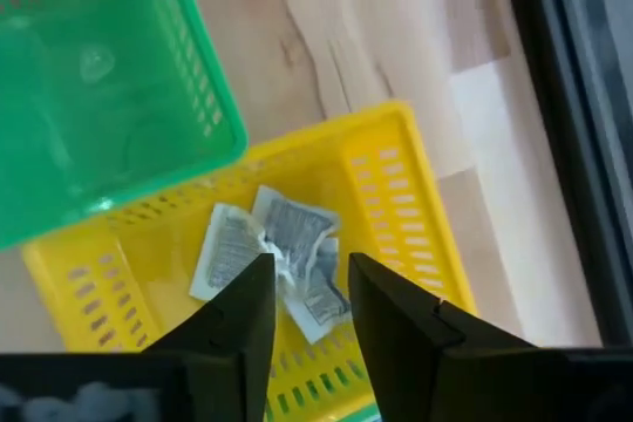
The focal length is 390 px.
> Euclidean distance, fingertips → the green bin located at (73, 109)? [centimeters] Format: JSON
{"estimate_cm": 15}
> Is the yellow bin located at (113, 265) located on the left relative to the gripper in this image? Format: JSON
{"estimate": true}
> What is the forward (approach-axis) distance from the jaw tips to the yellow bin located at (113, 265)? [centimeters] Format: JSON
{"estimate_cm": 6}
